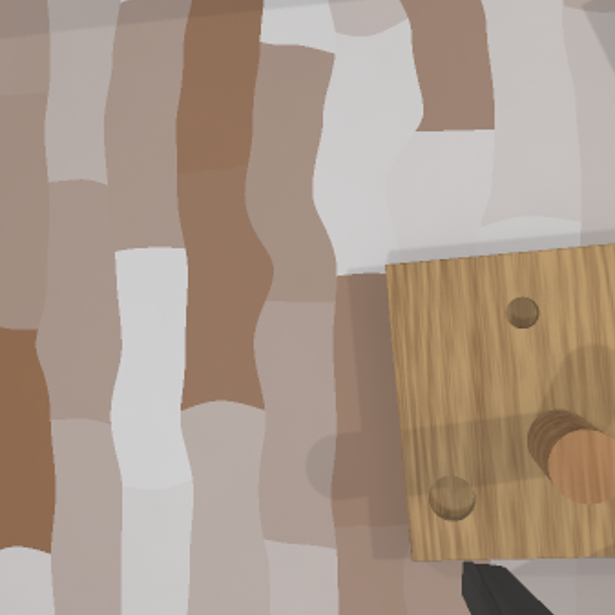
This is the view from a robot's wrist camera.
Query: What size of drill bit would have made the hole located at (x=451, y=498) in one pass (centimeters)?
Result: about 1.8 cm
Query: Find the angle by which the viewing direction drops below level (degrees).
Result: about 83°
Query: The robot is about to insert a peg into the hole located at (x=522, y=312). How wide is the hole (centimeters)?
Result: about 1.3 cm
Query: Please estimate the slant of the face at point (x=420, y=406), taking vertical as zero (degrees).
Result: about 90°
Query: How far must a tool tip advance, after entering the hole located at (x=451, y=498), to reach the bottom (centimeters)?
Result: about 0.6 cm
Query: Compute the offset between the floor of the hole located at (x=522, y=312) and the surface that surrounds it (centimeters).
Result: about 0.6 cm
